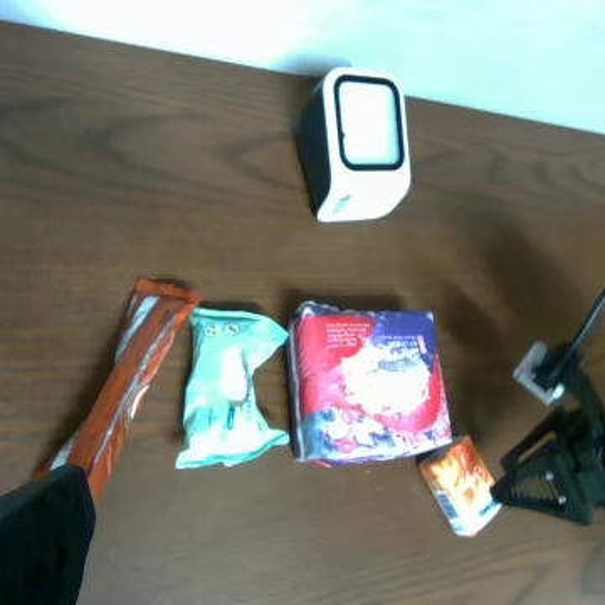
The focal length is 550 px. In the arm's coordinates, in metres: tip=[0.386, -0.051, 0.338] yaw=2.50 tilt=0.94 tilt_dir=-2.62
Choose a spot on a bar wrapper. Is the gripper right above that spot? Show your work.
Bar wrapper: pixel (456, 473)
Spot straight below the gripper: (109, 510)
Offset right in the picture ≈ 0.276 m
Offset up in the picture ≈ 0.036 m
Picture right, in the arm's axes = (cos(yaw), sin(yaw)) = (cos(2.50), sin(2.50)) = (-0.801, 0.598)
Picture up, in the arm's axes = (-sin(yaw), cos(yaw)) = (-0.598, -0.801)
Move = offset right * picture right + offset up * picture up = 0.276 * (-0.801, 0.598) + 0.036 * (-0.598, -0.801) = (-0.243, 0.136) m
New position = tip + move = (0.386, -0.051) + (-0.243, 0.136) = (0.143, 0.085) m
Length of the move = sqrt((-0.243)^2 + 0.136^2) = 0.278 m
Lined up (within 0.02 m)? 0.278 >= 0.02, so no
